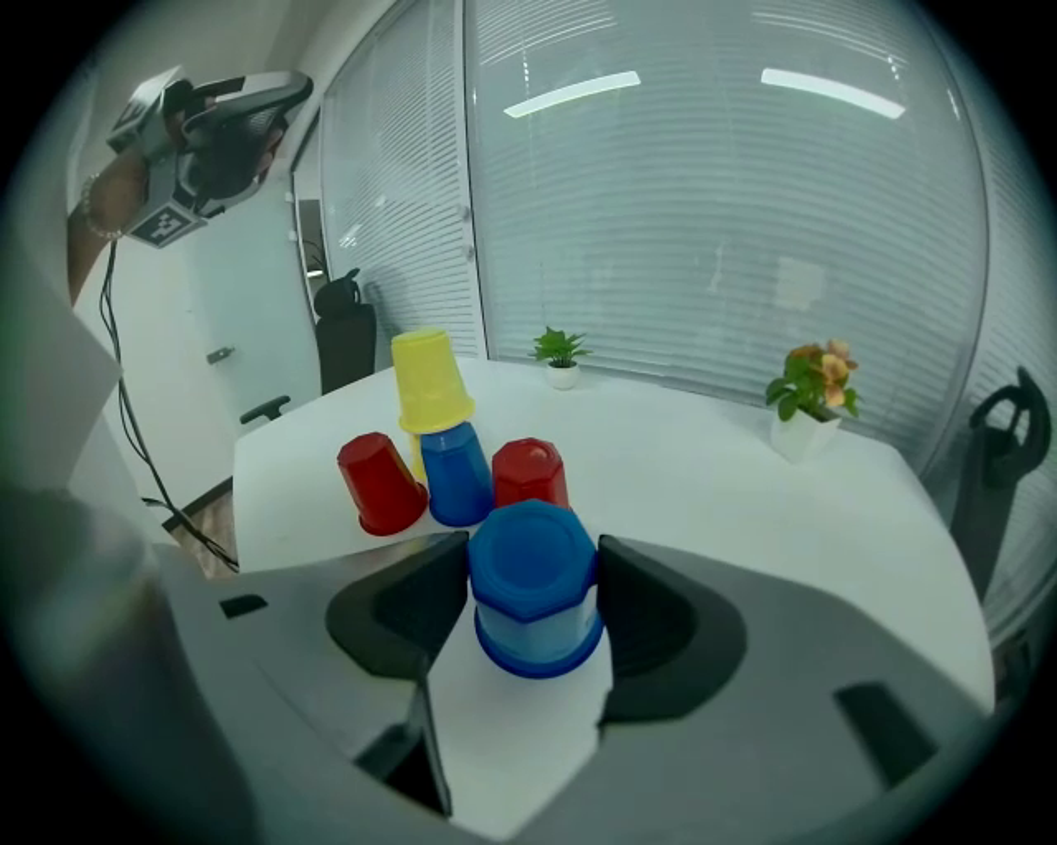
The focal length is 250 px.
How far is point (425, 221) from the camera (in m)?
0.569
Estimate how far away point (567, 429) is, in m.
0.327
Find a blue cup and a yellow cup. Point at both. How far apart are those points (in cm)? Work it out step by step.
Blue cup: pixel (532, 583), depth ≈ 7.5 cm
Yellow cup: pixel (426, 382), depth ≈ 18.5 cm
Offset in the image plane ≈ 11.7 cm
Depth offset = 18.5 - 7.5 = 11.0 cm
Straight-line distance = sqrt(offset in the image plane^2 + depth offset^2) = sqrt(11.7^2 + 11.0^2) = 16.1 cm
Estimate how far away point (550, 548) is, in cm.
8.1
